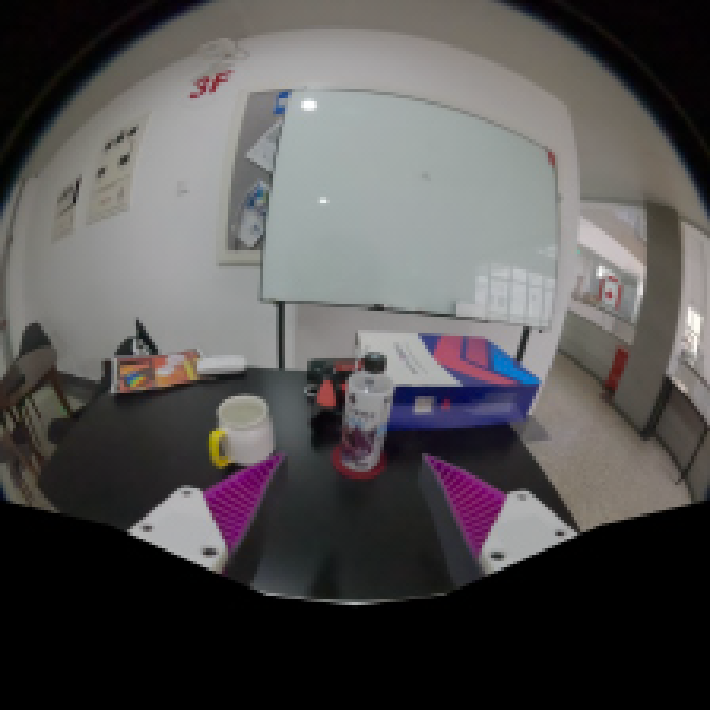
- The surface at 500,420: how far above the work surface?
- approximately 0.7 inches
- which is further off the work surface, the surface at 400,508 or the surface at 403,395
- the surface at 403,395
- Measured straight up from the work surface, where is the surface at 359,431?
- approximately 3.6 inches
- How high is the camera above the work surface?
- approximately 13.3 inches
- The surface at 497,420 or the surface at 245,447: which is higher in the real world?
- the surface at 245,447
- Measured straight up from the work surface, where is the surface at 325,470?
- approximately 0.0 inches
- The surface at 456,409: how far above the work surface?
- approximately 1.9 inches
